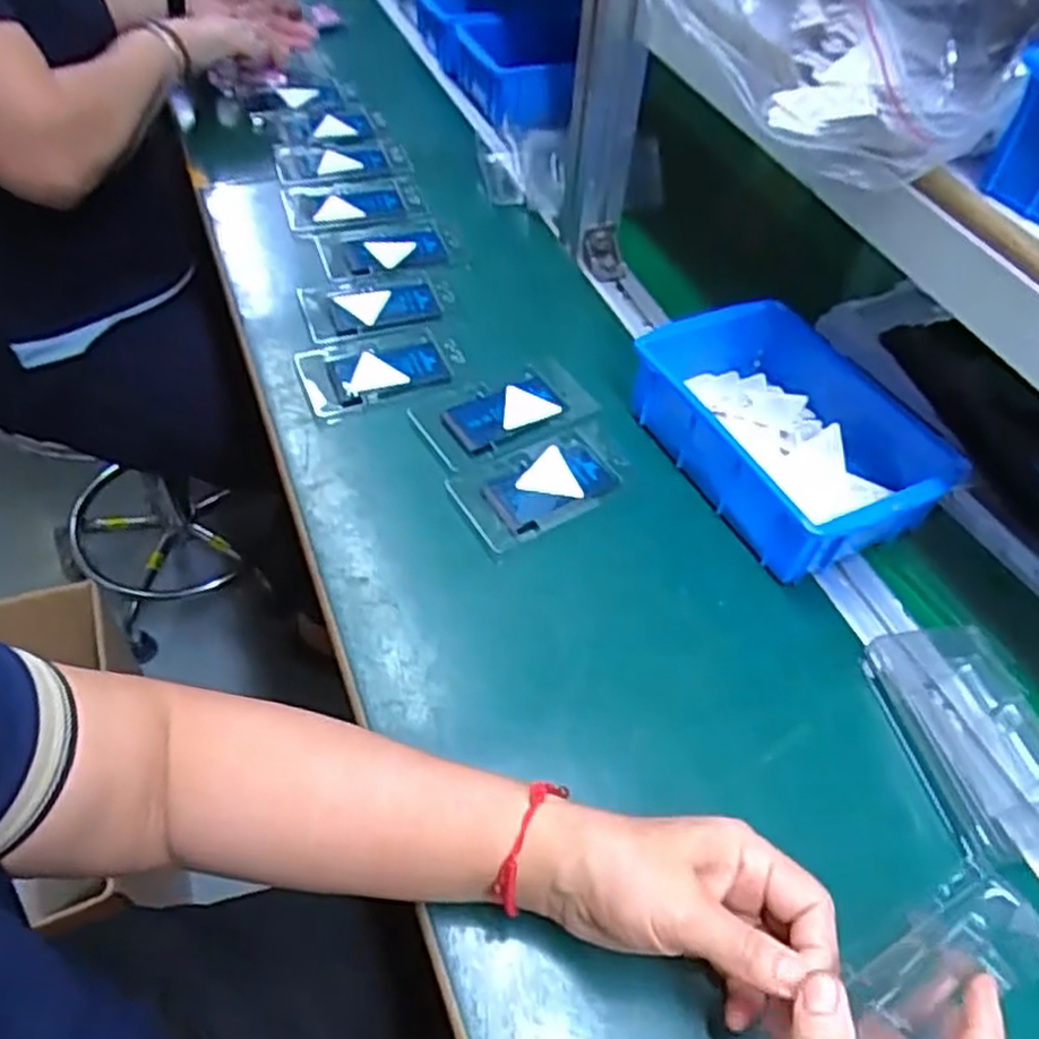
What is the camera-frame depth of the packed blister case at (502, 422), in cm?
61.5
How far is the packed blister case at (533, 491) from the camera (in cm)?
58.1
